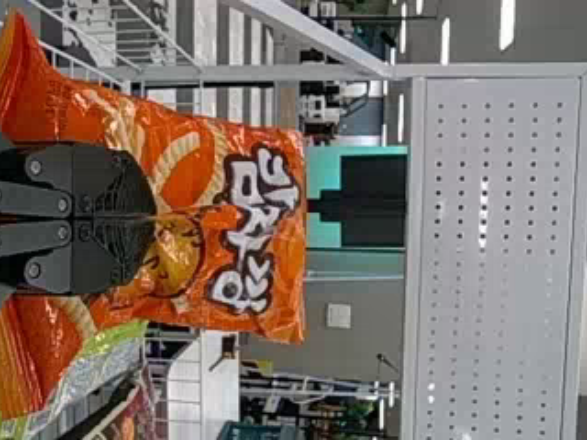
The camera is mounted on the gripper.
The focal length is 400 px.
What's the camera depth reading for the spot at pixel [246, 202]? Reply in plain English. Estimated at 23cm.
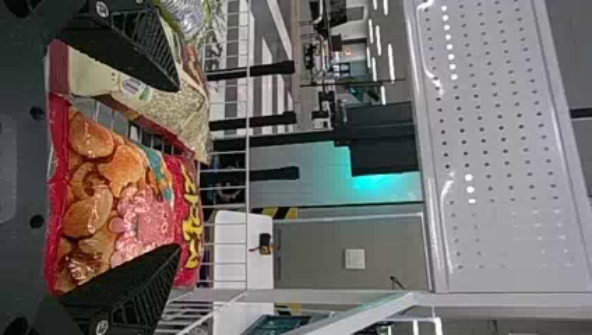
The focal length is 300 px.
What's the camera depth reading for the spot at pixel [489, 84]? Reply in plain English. Estimated at 43cm.
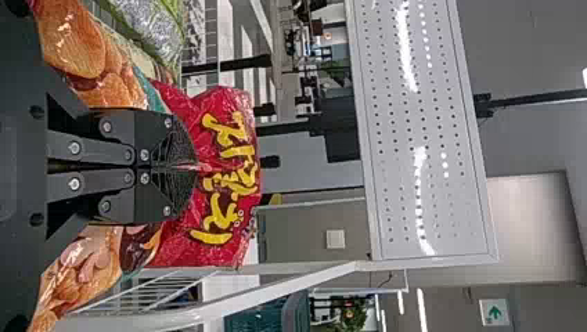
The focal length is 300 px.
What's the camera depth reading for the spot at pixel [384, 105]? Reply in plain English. Estimated at 53cm.
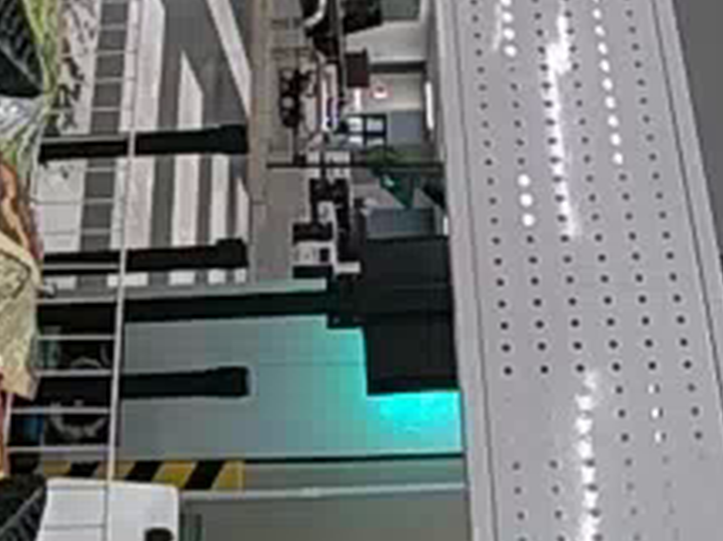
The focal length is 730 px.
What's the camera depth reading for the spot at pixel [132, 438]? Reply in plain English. Estimated at 211cm.
